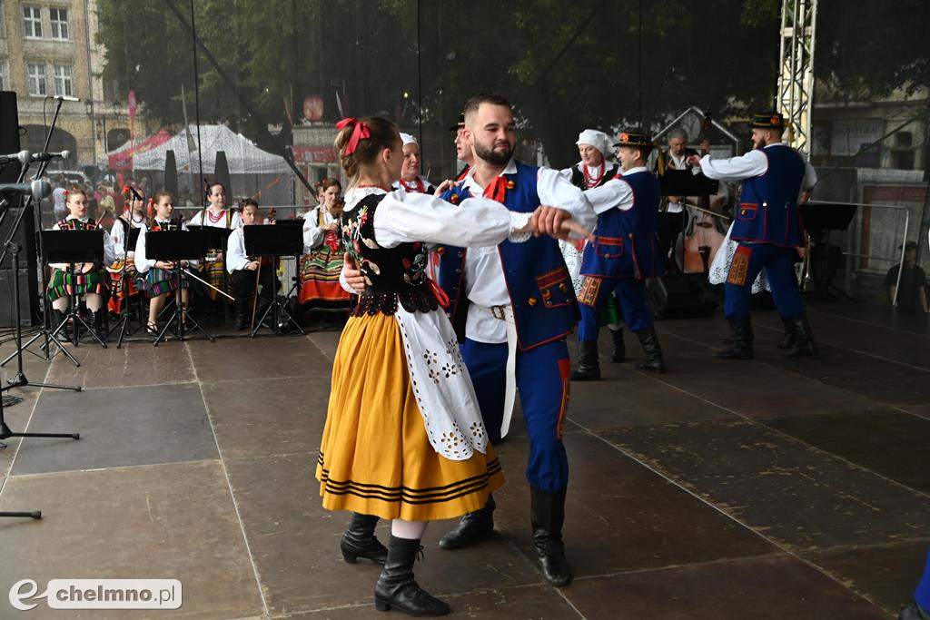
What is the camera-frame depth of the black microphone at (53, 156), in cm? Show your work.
Edge pixels: (30, 157), (71, 154)
Real size across the view ~ 19.8 cm
Size in the image = sqrt((71 - 30)**2 + (157 - 154)**2) = 41 px
Focal length ~ 980 px
Distance = focal length * real size / size in the image = 980 * 19.8 / 41 = 473.3 cm
